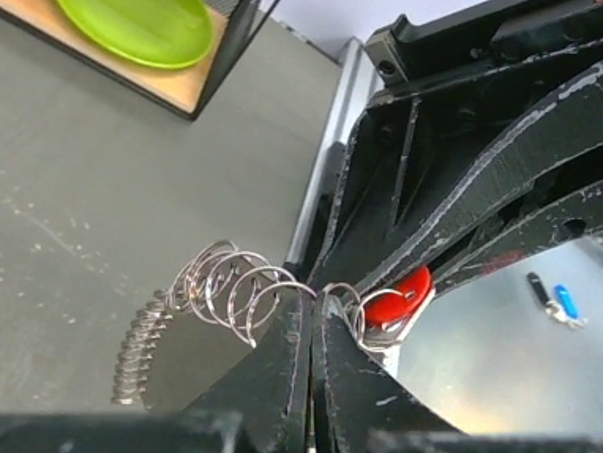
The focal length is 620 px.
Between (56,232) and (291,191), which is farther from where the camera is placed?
(291,191)

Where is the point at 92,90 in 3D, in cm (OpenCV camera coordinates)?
(-17.5, -11.4, 51.8)

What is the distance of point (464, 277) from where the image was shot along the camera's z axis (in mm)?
172

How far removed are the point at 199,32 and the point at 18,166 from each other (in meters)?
0.23

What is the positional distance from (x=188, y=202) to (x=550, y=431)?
1.414 feet

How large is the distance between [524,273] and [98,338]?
529mm

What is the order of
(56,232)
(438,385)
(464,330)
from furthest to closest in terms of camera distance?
(464,330) > (438,385) > (56,232)

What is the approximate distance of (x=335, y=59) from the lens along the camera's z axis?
2.722 ft

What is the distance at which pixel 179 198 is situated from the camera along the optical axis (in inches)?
20.16

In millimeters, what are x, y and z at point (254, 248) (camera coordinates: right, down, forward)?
(-40, 19, 531)

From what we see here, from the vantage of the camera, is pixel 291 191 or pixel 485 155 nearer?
pixel 485 155

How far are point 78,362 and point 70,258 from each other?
0.07m

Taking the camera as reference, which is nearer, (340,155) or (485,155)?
(485,155)

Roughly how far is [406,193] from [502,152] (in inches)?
1.32

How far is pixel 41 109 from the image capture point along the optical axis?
1.572ft

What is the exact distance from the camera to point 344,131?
683 millimetres

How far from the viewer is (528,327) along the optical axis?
0.70 metres

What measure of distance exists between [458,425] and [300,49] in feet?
1.48

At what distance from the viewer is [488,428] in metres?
0.57

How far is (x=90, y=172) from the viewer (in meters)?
0.47

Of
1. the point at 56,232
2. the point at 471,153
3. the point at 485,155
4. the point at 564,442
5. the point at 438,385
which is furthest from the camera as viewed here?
the point at 438,385

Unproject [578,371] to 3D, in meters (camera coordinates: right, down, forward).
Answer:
(0.321, 0.168, 0.705)

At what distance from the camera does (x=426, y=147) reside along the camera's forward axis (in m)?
0.19
